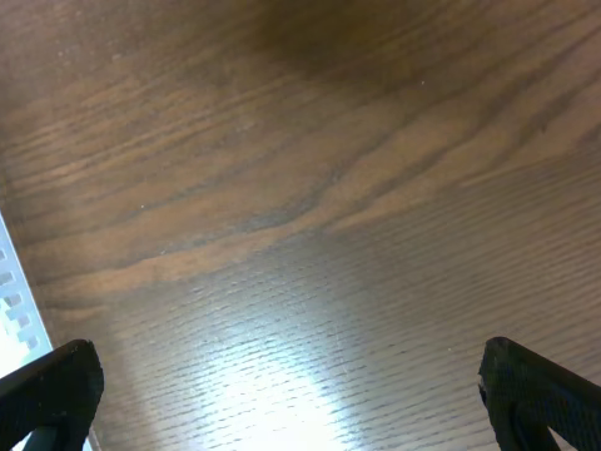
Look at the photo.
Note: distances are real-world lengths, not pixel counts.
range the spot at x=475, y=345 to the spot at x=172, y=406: 18.4cm
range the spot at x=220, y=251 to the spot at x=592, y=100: 21.8cm
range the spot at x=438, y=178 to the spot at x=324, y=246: 7.3cm
